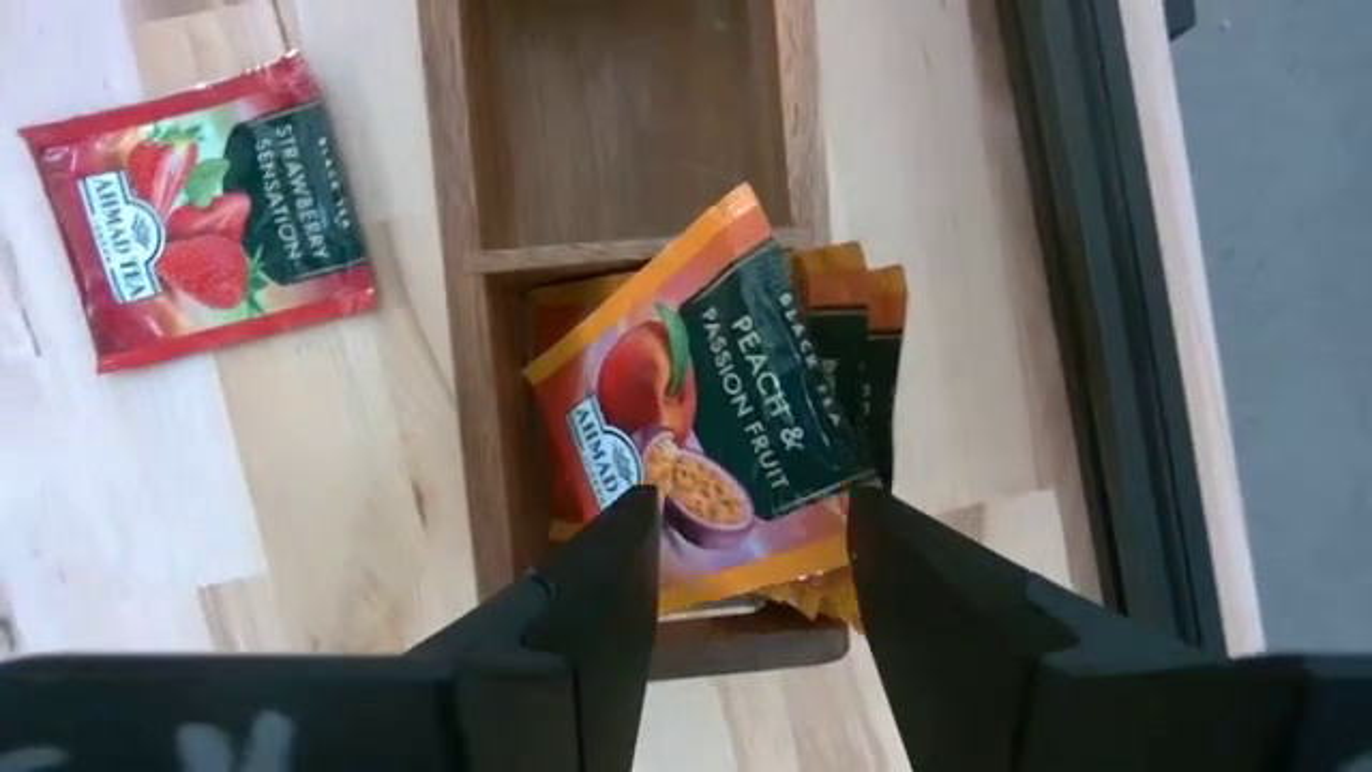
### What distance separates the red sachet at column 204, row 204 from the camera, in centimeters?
It's roughly 17.5 centimeters from the lens.

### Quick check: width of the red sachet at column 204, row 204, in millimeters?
I'd put it at 74 millimeters.

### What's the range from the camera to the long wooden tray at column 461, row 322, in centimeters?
I'd estimate 14.0 centimeters.

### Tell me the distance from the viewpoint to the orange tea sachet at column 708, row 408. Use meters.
Looks like 0.125 meters.

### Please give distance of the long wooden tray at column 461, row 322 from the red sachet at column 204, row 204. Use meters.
0.091 meters

